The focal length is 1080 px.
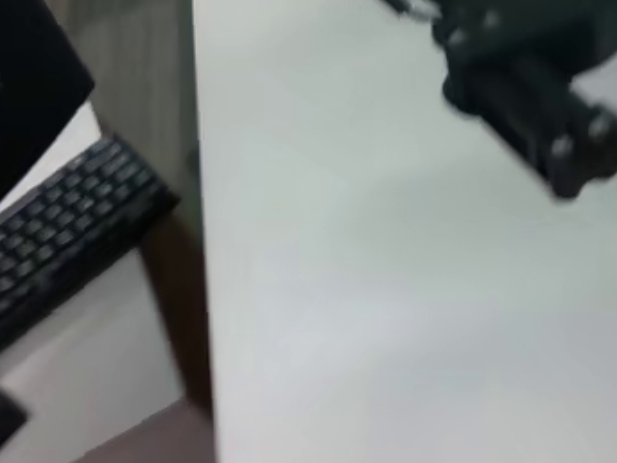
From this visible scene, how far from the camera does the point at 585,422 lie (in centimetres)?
38.1

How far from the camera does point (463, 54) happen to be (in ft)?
0.953

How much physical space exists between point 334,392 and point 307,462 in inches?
1.16

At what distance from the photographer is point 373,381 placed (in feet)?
1.412

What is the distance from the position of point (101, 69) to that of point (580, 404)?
1537mm

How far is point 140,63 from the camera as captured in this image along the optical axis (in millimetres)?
1782

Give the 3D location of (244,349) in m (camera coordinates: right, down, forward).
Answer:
(-0.027, 0.050, 0.468)

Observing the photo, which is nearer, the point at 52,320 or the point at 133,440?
the point at 133,440

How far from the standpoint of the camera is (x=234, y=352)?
47.0cm

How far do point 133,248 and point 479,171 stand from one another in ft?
1.458

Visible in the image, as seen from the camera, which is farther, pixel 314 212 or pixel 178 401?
pixel 178 401

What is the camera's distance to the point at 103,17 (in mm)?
1913

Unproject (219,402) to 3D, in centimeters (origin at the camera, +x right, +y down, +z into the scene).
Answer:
(-3.6, 7.1, 45.9)

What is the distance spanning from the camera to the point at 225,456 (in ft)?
1.449

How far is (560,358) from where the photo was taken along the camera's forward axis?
0.400 metres

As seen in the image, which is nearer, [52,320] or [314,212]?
[314,212]

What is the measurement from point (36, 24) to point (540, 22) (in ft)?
1.825

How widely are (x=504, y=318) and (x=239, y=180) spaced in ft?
0.543

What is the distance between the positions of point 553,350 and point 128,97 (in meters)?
1.416

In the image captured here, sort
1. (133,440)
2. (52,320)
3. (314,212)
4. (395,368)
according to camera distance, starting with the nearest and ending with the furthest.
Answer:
1. (395,368)
2. (314,212)
3. (133,440)
4. (52,320)

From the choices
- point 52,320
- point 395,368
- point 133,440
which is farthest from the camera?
point 52,320

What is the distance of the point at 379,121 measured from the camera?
0.513 m

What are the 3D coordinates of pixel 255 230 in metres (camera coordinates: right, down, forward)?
(-0.024, 0.000, 0.506)
